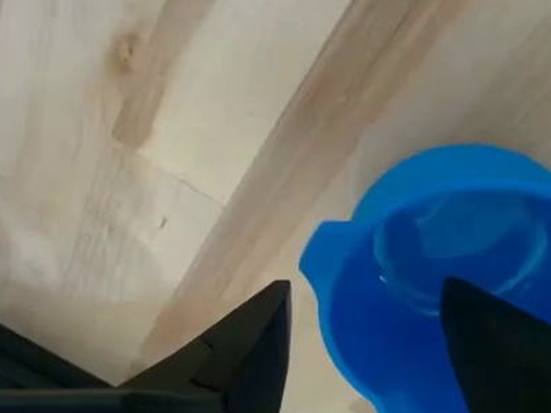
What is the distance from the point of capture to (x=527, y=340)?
0.219 ft

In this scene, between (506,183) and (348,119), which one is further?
(348,119)

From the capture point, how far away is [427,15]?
119 millimetres

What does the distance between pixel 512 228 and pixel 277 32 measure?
0.095 metres

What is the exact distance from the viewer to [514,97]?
122 mm

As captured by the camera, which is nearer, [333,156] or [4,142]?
[333,156]

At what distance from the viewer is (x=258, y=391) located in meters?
0.076

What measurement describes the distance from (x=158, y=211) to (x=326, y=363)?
3.64 inches

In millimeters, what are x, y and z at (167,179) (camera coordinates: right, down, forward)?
(-38, -10, 163)

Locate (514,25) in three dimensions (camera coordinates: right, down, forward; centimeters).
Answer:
(6.5, -4.9, 11.4)

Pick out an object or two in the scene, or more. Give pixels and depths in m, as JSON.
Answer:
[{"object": "blue measuring cup", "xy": [516, 269], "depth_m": 0.138}]

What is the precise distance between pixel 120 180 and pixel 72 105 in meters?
0.029

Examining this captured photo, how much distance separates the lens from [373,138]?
0.138 meters

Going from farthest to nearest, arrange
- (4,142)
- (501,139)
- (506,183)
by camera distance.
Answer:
1. (4,142)
2. (501,139)
3. (506,183)

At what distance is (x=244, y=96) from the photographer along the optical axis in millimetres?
142

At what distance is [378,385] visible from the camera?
0.387ft

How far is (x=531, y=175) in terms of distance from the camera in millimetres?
95

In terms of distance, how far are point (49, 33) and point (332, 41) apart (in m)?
0.090
